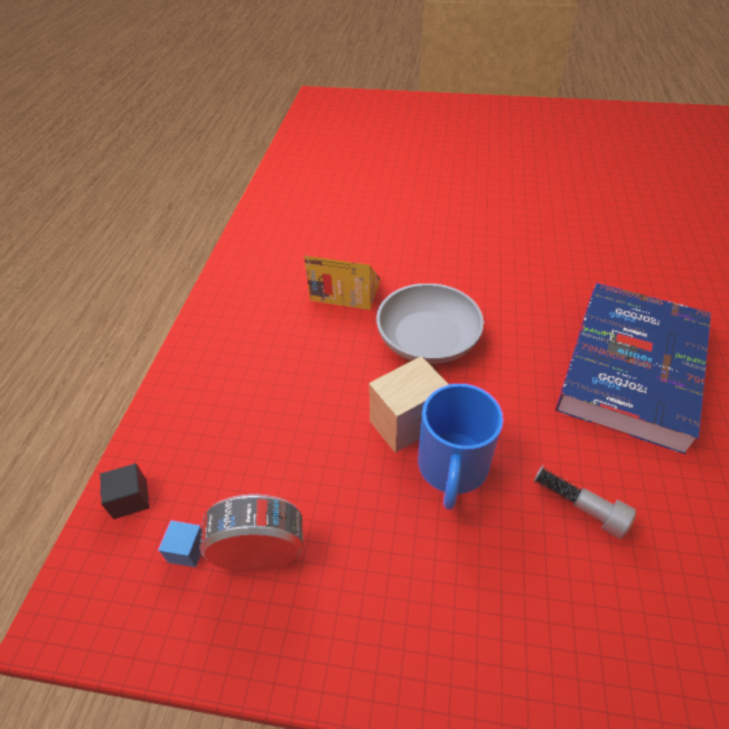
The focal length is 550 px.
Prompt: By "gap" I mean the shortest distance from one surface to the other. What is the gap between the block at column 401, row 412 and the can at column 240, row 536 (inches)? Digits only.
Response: 4.8

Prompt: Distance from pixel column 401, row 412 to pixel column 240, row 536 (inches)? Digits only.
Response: 7.3

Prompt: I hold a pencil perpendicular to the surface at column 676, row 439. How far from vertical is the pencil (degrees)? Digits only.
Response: 89

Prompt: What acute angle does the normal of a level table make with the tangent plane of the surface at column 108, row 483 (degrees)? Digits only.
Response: 90

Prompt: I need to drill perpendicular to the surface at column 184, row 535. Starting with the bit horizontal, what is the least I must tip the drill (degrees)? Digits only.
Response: 90

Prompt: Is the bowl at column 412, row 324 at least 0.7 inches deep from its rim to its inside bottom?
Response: yep

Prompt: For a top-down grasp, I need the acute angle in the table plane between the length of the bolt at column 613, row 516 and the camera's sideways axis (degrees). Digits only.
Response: 37

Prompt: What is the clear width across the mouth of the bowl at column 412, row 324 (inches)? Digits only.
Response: 4.7

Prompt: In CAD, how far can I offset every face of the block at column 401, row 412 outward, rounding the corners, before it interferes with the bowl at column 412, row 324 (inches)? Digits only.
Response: 1.1

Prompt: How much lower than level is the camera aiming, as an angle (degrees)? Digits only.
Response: 49

